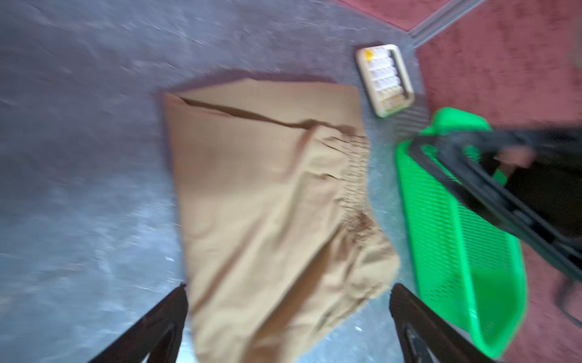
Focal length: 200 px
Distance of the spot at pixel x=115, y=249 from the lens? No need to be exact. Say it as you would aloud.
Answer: Eighteen centimetres.
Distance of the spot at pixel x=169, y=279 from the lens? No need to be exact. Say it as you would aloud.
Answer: Nineteen centimetres.
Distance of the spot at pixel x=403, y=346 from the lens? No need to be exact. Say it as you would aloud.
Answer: Eight centimetres.
